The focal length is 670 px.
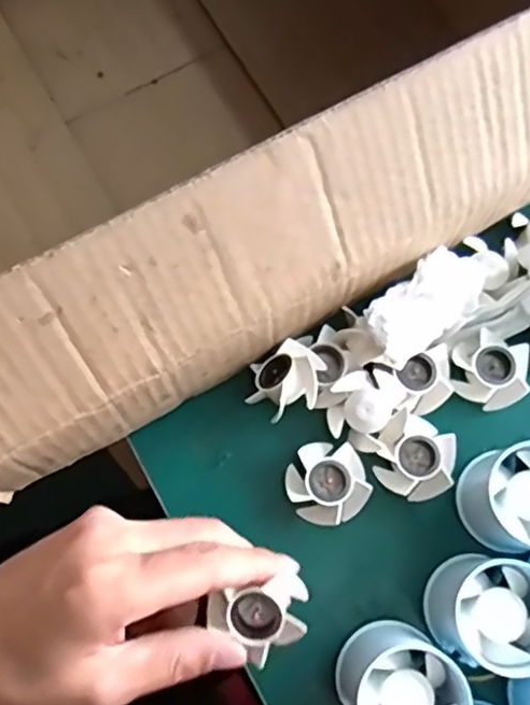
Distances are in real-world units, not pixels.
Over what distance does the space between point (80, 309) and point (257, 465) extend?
140 millimetres

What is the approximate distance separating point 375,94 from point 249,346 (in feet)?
0.446

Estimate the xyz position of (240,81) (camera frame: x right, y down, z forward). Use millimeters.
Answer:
(-17, -185, 460)

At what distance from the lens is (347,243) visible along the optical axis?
0.335m

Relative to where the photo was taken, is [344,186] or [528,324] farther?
[528,324]

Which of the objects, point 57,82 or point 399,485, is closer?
point 399,485

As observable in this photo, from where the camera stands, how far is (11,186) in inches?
16.40

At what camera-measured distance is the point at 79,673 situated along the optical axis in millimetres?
264

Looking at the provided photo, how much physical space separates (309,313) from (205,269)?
0.242ft

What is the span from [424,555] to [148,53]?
358mm

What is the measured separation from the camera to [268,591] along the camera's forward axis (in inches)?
11.48

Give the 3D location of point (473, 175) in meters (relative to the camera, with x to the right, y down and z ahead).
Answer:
(0.107, -0.090, 0.347)

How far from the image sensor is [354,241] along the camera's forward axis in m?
0.336

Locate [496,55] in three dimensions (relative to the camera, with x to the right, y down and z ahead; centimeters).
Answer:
(10.9, -14.1, 32.2)

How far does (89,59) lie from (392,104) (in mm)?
226

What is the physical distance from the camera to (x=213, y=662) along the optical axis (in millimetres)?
286

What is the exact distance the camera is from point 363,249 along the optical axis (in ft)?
1.117

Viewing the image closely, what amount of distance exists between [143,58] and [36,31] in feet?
0.234

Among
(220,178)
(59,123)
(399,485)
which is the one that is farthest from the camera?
(59,123)

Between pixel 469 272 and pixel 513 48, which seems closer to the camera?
pixel 513 48

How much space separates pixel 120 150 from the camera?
17.52 inches

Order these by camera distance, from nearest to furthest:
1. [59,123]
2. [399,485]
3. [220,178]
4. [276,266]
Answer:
[220,178] < [276,266] < [399,485] < [59,123]

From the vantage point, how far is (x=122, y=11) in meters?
0.448
